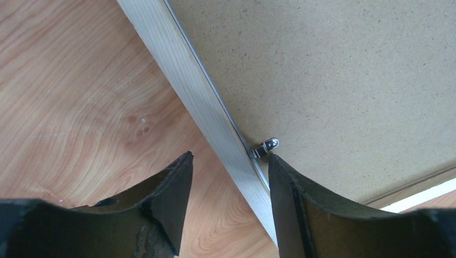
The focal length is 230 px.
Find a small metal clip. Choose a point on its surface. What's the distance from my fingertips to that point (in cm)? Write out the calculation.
Where the fingertips would meet: pixel (229, 158), depth ~ 14.9 cm
Small metal clip: pixel (257, 152), depth ~ 15.7 cm
Ahead = object depth - fingertip depth = 15.7 - 14.9 = 0.8 cm
Right of the fingertips ~ 1.8 cm
Down from the fingertips ~ -0.3 cm
Total distance = sqrt(ahead**2 + right**2 + down**2) = sqrt(0.8**2 + 1.8**2 + (-0.3)**2) = 2.0 cm
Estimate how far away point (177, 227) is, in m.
0.108
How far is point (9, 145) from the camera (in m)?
0.149
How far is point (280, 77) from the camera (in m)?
0.137
